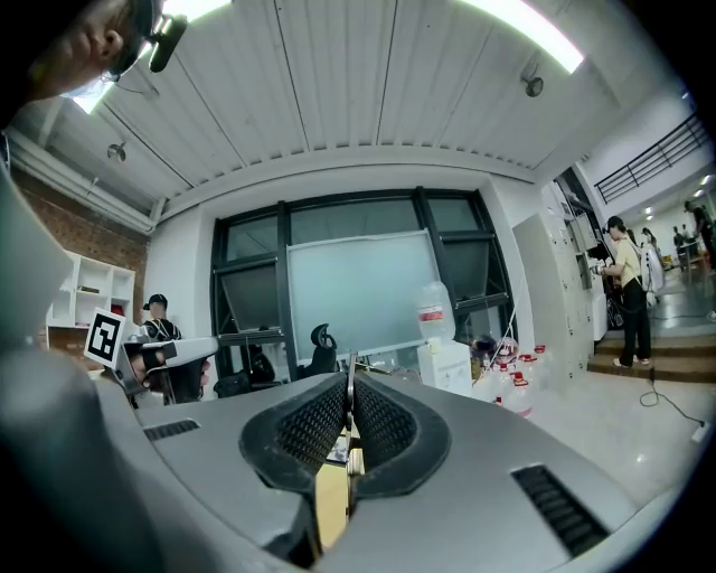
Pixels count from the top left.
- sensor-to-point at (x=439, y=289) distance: 1.1 meters.
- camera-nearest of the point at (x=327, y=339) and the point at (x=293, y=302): The point at (x=327, y=339).
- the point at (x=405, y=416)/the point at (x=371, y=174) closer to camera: The point at (x=405, y=416).
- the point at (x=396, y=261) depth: 1.8 meters.
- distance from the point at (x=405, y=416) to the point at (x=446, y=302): 1.3 meters.
